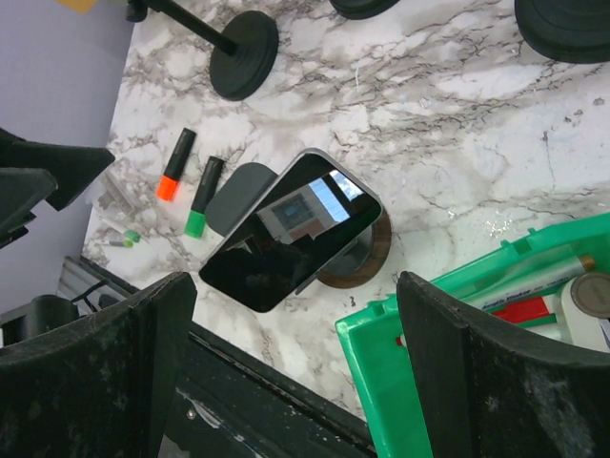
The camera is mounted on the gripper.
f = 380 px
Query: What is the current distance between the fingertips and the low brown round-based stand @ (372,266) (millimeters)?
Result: Estimated at 183 millimeters.
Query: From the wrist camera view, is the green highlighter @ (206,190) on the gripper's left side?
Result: Yes
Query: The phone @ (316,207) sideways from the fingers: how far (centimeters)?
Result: Roughly 1.3 centimeters to the right.
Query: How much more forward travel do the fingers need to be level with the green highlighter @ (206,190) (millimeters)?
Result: Still 261 millimeters.
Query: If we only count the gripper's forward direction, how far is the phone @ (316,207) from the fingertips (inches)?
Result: 3.9 inches in the pointing direction.
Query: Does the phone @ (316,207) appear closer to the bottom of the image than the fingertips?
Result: No.
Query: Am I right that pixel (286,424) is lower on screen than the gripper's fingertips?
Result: Yes.
